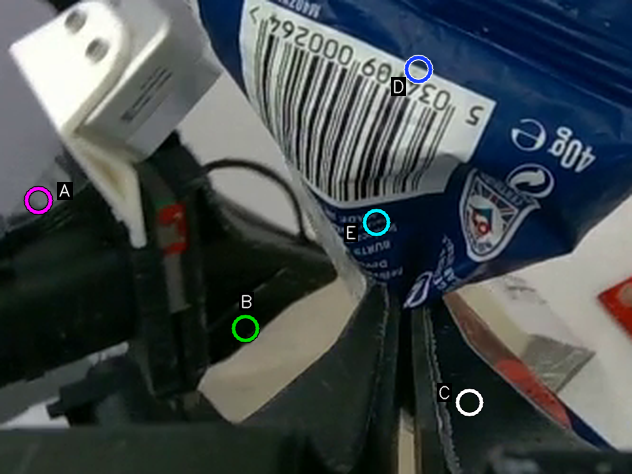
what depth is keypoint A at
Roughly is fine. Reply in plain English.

The depth of keypoint A is 29 in.

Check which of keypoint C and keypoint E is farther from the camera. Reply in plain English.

For keypoint C versus keypoint E, the deeper object is keypoint E.

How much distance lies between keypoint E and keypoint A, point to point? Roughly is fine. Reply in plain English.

Keypoint E and keypoint A sit about 26 in from each other.

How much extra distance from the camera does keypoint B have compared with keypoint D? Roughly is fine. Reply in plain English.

The depth of keypoint B exceeds that of keypoint D by 9 in.

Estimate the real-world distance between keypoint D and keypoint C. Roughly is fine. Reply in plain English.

From keypoint D to keypoint C it is 2 in.

